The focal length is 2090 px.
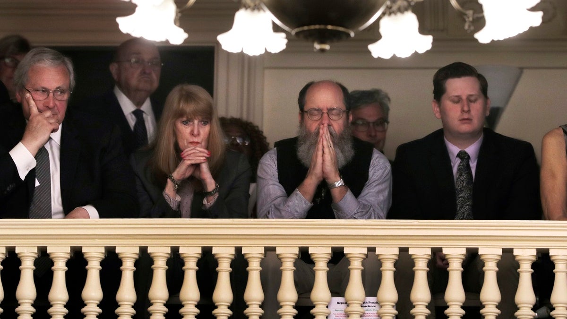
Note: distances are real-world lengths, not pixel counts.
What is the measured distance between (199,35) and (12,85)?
8.49ft

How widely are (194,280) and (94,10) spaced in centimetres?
635

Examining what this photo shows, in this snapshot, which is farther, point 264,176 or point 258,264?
point 264,176

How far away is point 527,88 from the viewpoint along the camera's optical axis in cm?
1450

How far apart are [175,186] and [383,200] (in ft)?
3.56

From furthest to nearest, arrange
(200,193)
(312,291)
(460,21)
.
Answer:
(460,21) > (200,193) > (312,291)

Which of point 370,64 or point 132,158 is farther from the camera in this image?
point 370,64

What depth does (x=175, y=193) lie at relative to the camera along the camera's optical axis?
34.0 feet

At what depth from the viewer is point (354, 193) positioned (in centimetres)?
1073

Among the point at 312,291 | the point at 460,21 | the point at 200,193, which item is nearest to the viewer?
the point at 312,291

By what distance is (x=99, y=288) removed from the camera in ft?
29.3

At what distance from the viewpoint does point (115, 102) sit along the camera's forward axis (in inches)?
523

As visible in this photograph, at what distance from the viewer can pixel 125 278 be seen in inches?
351

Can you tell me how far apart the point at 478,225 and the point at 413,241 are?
0.95 feet

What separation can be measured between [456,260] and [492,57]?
18.9ft

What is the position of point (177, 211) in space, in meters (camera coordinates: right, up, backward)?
(-0.52, -0.26, -10.29)

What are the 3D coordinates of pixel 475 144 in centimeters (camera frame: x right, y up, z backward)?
(102, 8, -1111)

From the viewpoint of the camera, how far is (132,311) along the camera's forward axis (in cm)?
889

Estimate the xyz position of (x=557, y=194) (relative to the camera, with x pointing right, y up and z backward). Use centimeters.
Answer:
(128, -17, -977)

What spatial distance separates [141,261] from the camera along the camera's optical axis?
380 inches

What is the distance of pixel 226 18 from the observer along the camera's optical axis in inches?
587

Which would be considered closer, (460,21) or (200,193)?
(200,193)

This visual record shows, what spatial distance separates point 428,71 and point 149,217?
4.58 m
